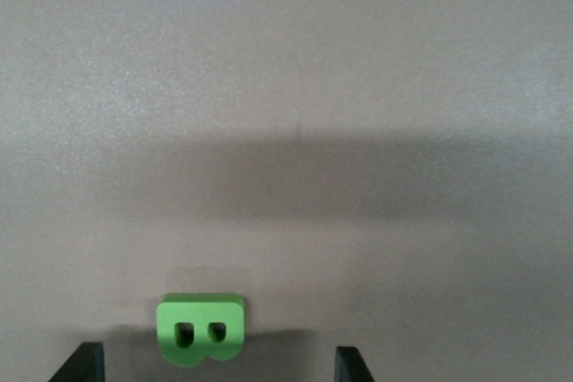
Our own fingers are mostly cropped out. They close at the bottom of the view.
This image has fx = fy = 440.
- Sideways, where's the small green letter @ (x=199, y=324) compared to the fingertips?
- Left: 0.6 centimeters.
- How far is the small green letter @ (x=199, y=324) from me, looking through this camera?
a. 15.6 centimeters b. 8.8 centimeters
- a
